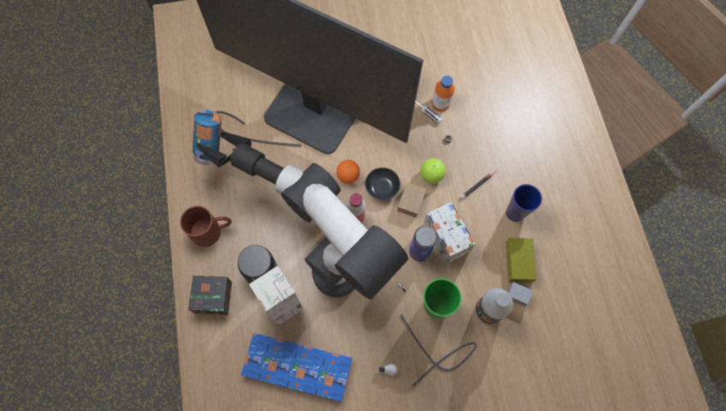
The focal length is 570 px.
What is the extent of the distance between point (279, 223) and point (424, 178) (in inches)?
15.05

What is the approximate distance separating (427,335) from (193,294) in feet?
1.820

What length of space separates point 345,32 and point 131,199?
5.366 ft

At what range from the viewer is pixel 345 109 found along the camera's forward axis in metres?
1.404

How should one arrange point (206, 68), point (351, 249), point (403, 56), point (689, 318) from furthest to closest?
point (689, 318)
point (206, 68)
point (403, 56)
point (351, 249)

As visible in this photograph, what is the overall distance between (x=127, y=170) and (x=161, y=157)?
0.150 metres

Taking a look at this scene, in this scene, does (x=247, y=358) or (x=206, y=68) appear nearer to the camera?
(x=247, y=358)

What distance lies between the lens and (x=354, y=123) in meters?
1.538

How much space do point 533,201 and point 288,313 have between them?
2.116 feet

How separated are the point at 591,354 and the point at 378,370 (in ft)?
1.639

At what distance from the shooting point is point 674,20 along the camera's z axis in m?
1.876

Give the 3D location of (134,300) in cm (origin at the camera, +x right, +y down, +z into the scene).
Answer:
(-90.4, 37.8, 227.0)

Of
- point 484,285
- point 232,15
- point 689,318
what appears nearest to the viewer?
point 232,15

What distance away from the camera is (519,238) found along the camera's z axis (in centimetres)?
139.5

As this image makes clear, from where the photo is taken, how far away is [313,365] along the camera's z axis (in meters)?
1.301

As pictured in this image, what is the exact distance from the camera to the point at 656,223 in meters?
2.405

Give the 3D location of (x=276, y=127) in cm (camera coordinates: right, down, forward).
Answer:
(-23.1, -20.8, 152.1)

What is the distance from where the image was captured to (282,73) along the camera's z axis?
1.407 metres

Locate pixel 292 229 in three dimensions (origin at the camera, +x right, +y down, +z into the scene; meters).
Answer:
(-0.177, 0.059, 1.436)

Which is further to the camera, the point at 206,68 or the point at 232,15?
the point at 206,68

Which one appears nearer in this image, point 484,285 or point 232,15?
point 232,15

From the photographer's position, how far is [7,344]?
2.207 metres

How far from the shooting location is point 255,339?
131.9cm
